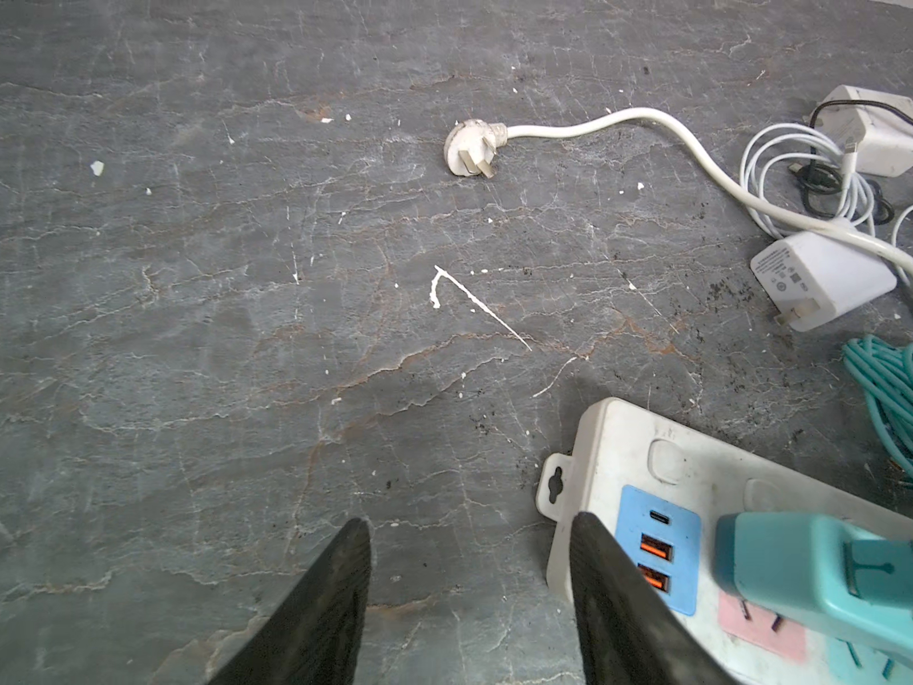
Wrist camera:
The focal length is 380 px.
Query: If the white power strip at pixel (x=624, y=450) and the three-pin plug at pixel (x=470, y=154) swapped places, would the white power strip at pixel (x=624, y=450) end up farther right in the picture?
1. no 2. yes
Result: 1
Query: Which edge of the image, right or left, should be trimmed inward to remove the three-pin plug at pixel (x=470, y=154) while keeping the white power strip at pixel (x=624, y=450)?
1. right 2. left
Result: 2
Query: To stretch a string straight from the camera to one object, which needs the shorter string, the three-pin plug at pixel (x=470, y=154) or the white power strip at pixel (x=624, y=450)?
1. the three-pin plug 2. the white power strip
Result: 2
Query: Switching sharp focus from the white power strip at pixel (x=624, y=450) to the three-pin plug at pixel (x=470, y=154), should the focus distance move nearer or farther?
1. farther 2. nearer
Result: 1
